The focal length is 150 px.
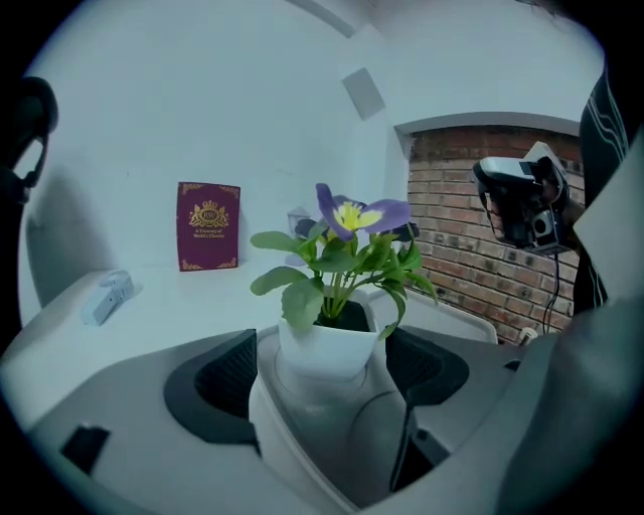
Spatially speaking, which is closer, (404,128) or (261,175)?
(261,175)

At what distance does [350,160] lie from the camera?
0.61m

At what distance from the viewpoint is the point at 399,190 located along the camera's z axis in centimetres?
65.0

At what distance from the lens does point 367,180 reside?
617 mm

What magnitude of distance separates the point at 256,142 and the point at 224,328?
49.8 cm

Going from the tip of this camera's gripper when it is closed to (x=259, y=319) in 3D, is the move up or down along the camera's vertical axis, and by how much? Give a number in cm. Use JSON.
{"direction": "down", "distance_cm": 4.1}

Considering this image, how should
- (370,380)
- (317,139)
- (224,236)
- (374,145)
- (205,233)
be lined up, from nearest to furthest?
(370,380)
(205,233)
(224,236)
(317,139)
(374,145)

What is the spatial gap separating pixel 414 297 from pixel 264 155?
22.17 inches

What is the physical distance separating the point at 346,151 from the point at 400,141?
29.1 cm

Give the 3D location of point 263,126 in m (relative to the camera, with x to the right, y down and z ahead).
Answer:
(-0.189, -0.411, 0.374)

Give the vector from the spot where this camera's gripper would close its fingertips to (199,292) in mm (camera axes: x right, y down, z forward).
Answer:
(-244, 16, 131)

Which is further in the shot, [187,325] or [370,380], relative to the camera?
[187,325]

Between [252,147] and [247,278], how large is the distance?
0.39m

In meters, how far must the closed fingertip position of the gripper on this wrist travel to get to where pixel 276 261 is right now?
0.42

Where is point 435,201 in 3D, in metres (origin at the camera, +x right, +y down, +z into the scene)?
(0.506, -0.247, 0.574)

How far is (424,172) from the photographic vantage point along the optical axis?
23.38 inches

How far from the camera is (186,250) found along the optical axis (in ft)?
0.97

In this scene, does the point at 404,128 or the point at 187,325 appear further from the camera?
the point at 404,128

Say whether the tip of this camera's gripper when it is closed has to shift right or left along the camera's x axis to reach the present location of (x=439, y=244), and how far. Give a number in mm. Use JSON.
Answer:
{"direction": "right", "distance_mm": 504}

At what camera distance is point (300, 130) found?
44.9 cm

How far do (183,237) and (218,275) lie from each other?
0.416 ft

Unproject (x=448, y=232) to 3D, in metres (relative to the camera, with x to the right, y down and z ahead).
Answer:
(0.538, -0.101, 0.542)

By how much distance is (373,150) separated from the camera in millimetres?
578

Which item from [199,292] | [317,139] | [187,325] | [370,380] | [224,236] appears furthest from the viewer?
[317,139]

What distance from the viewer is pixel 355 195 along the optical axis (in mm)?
666

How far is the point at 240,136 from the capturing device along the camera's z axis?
34.6 cm

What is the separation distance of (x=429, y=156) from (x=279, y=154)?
26.61 inches
